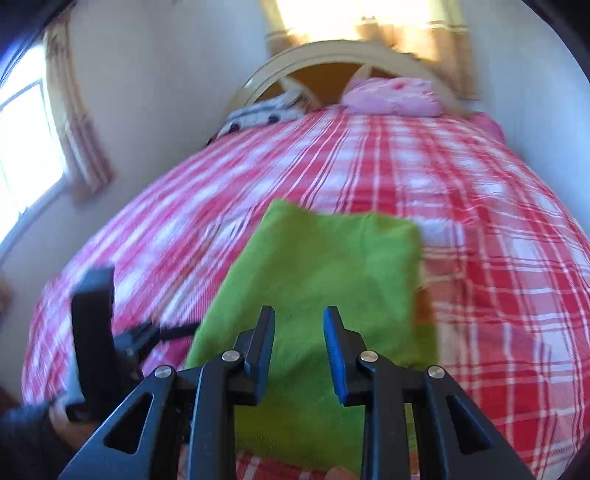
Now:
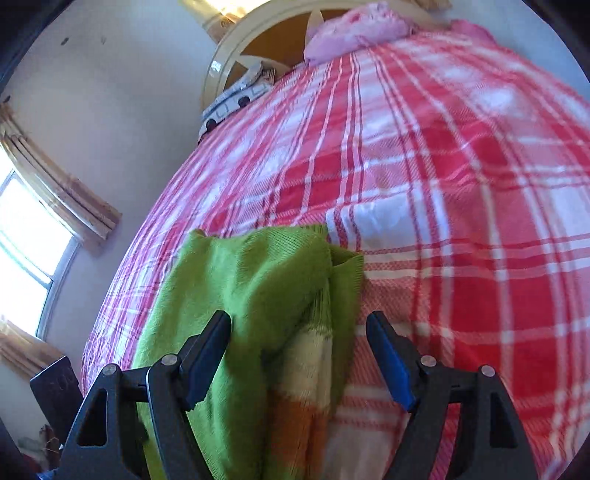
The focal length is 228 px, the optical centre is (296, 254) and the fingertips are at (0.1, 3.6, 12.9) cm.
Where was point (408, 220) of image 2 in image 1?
[444, 233]
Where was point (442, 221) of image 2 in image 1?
[460, 236]
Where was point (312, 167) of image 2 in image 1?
[377, 194]
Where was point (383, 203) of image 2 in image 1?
[432, 222]
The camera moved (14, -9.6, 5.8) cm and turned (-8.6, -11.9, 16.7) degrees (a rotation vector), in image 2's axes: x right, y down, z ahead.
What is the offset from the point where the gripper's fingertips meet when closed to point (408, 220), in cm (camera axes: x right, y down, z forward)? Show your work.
Same point in image 1: (444, 233)
Lens distortion: too large to triangulate
Depth by eye ≈ 13.5 cm
Right of the camera ≈ 7.3 cm
Down from the camera ≈ -2.2 cm
Offset = (right, down, depth) - fingertips = (7.3, -2.2, 13.5) - (0.1, 3.6, 12.9) = (7.2, -5.8, 0.6) cm
If I closed now, would that point be between the fingertips? no
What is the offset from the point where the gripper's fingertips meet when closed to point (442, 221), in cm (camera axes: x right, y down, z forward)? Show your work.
Same point in image 1: (460, 236)
Lens distortion: too large to triangulate
Depth by eye ≈ 11.8 cm
Right of the camera ≈ 9.0 cm
Down from the camera ≈ -2.0 cm
Offset = (right, down, depth) - fingertips = (9.0, -2.0, 11.8) - (0.1, 3.6, 12.9) = (8.9, -5.6, -1.1) cm
If I closed now, would that point be between the fingertips? no
